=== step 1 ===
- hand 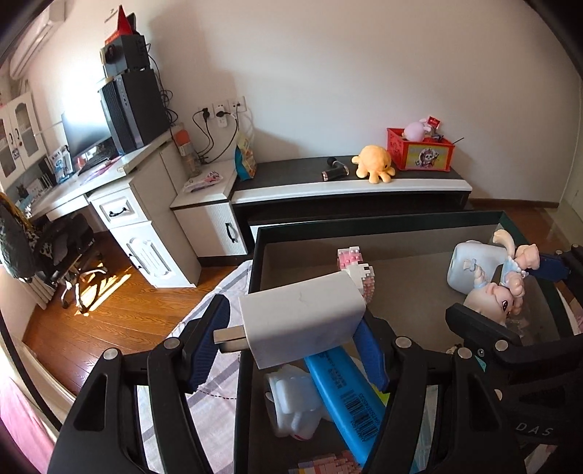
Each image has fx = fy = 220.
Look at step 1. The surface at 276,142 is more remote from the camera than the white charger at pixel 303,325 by 104.2 cm.
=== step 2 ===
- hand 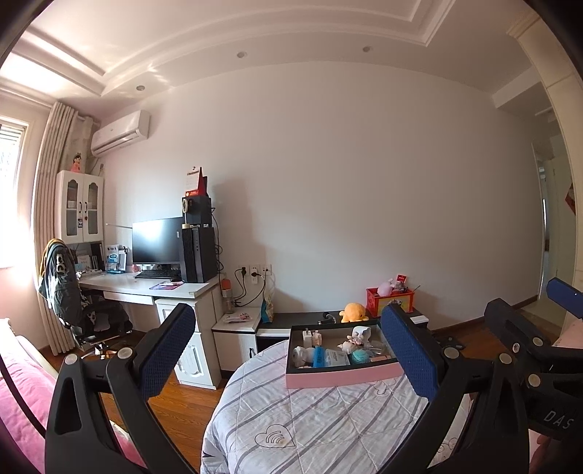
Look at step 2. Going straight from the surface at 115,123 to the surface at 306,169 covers 208.1 cm.
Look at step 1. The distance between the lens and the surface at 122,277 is 125.4 cm.
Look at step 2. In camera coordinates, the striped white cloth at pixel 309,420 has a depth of 32.6 cm.
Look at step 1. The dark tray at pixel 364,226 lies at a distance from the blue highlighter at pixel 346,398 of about 14.2 cm.
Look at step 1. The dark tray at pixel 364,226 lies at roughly 19.0 cm from the camera.
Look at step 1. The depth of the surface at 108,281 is 123.1 cm.
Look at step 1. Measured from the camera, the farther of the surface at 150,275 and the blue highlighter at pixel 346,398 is the surface at 150,275.
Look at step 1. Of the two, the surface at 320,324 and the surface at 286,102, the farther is the surface at 286,102.
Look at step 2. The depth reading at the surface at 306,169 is 167.6 cm.
